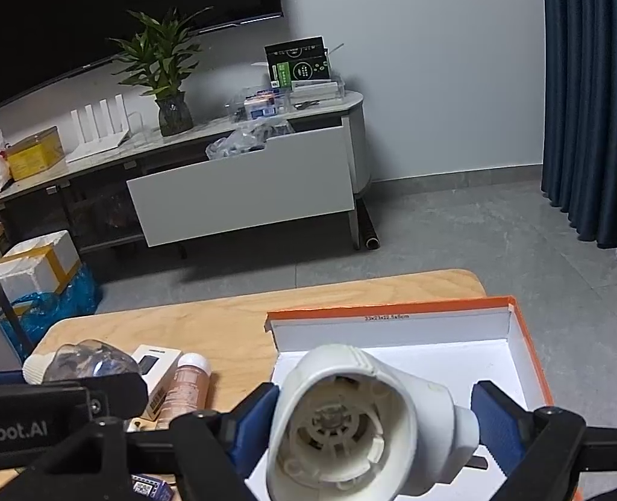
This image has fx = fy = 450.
Q1. the camera and the bottle @ x=82, y=358 more than 8 centimetres apart? Yes or no?
A1. Yes

Q2. the camera and point x=435, y=312 more than 60 centimetres apart? Yes or no?
A2. No

Q3. the camera and point x=96, y=324 more than 25 centimetres apart? Yes or no?
A3. Yes

